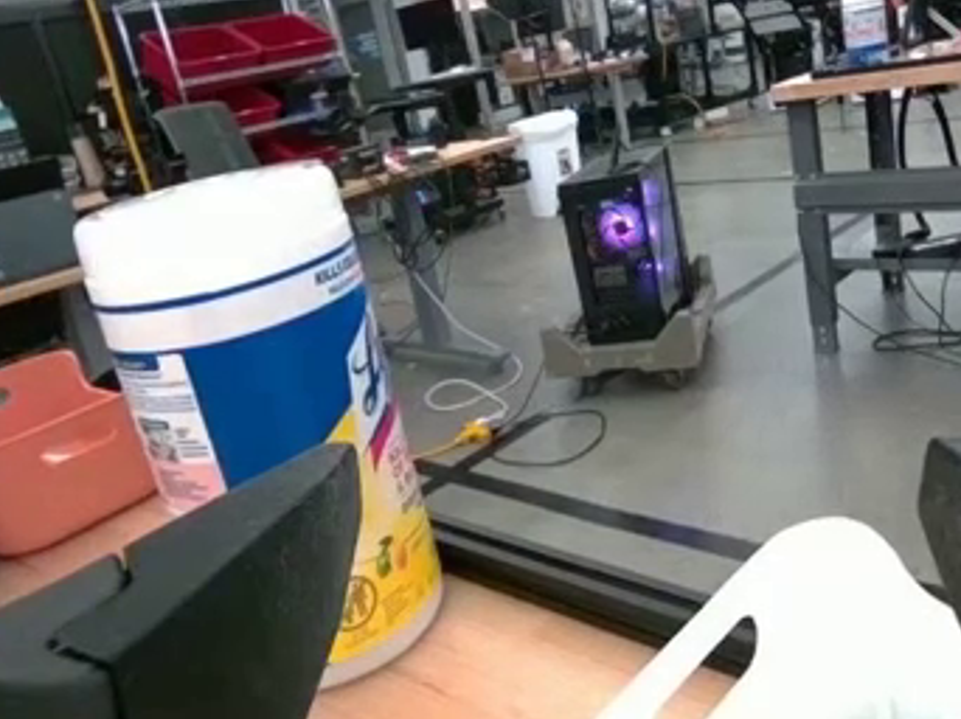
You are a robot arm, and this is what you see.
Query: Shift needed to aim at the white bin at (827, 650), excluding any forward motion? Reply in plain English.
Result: Roughly 0.084 metres to the right and 0.157 metres down.
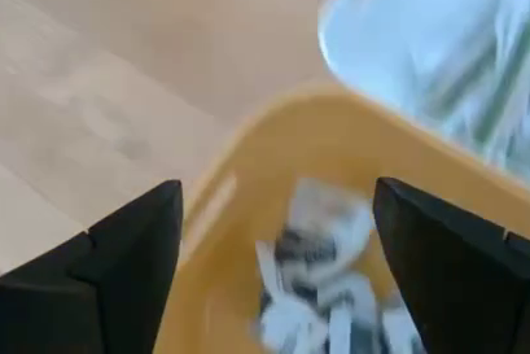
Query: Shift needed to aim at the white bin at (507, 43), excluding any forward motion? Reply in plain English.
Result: Roughly 0.131 metres to the right and 0.018 metres up.
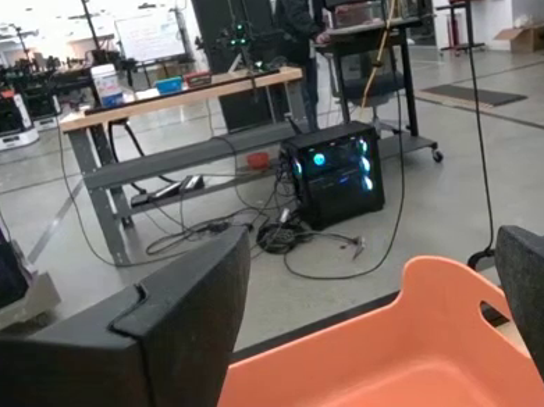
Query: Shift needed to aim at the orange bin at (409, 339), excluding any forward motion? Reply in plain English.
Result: Roughly 0.047 metres to the right and 0.173 metres down.
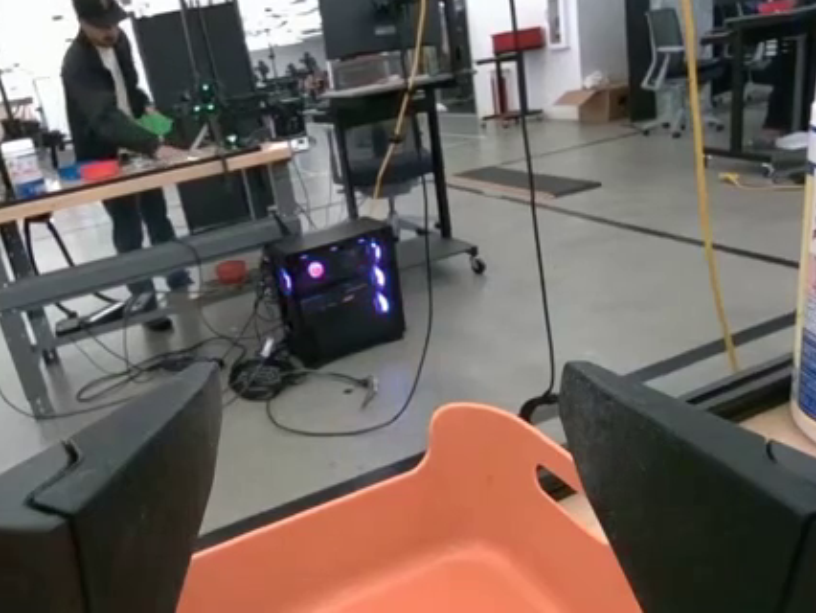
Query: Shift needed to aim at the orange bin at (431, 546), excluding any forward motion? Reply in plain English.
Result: Roughly 0.040 metres to the right and 0.180 metres down.
